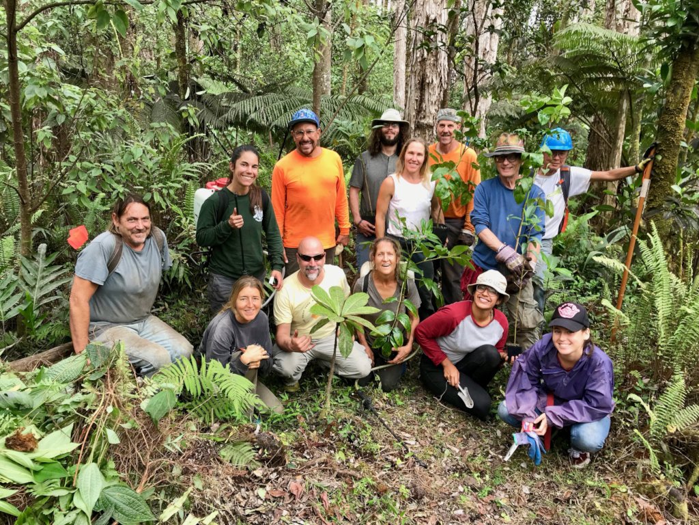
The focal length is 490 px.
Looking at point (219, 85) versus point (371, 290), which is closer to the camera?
point (371, 290)

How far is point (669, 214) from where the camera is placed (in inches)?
176

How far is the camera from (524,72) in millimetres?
8492

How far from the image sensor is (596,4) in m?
17.3

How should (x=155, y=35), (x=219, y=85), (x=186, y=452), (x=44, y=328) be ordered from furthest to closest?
(x=155, y=35) > (x=219, y=85) > (x=44, y=328) > (x=186, y=452)

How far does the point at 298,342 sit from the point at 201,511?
166 centimetres

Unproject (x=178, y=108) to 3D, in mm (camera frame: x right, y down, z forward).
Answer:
(-2499, -2250, 7219)

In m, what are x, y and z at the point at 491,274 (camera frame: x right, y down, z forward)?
(1.15, 0.10, 4.02)

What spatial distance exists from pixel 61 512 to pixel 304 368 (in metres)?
2.41

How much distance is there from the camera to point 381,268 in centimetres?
431

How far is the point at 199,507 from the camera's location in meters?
2.77

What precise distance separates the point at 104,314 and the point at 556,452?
12.2 feet

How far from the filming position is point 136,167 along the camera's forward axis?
4.88 metres

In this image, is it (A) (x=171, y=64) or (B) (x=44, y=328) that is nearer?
(B) (x=44, y=328)

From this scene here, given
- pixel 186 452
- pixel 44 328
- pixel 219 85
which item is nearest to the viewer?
pixel 186 452

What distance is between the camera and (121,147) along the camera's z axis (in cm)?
511

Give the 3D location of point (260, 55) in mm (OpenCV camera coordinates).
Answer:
(-2112, -4896, 11711)

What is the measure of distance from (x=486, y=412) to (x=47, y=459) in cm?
322

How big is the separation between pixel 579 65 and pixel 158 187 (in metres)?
6.16

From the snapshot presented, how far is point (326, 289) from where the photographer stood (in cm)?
442

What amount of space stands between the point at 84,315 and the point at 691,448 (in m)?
4.61

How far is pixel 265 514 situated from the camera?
2.95 m

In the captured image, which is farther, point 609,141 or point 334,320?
point 609,141
